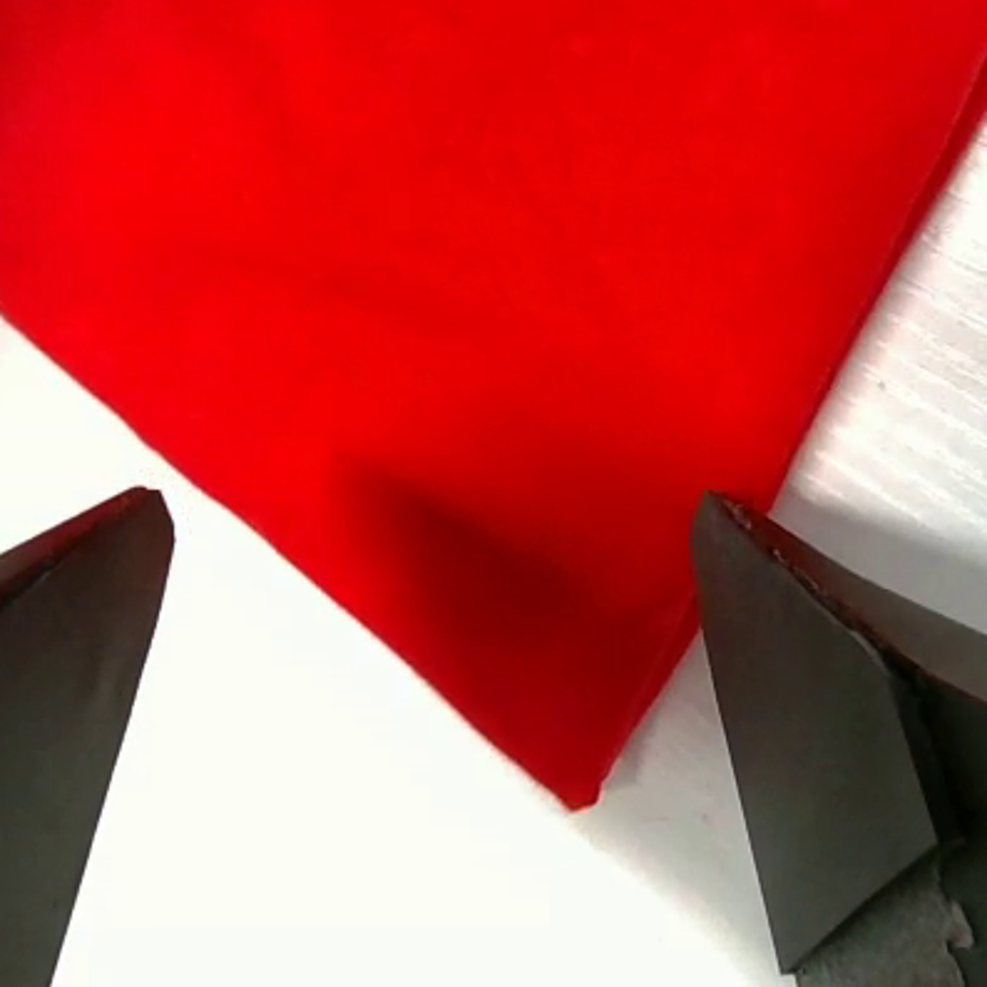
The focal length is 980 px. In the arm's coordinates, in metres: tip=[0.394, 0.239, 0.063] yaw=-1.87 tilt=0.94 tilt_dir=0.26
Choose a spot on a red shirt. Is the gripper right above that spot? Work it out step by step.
Red shirt: pixel (495, 167)
Going straight down, the gripper lands at: (569, 471)
Offset right in the picture ≈ -0.016 m
Offset up in the picture ≈ 0.057 m
Picture right, in the arm's axes = (cos(yaw), sin(yaw)) = (cos(-1.87), sin(-1.87)) = (-0.295, -0.956)
Picture up, in the arm's axes = (-sin(yaw), cos(yaw)) = (0.956, -0.295)
Move = offset right × picture right + offset up × picture up = -0.016 × (-0.295, -0.956) + 0.057 × (0.956, -0.295) = (0.059, -0.002) m
Goal = tip + move = (0.394, 0.239) + (0.059, -0.002) = (0.453, 0.237) m
Distance to move = √(0.059² + (-0.002)²) = 0.059 m
Lined up (within 0.02 m)? 0.059 ≥ 0.02, so no
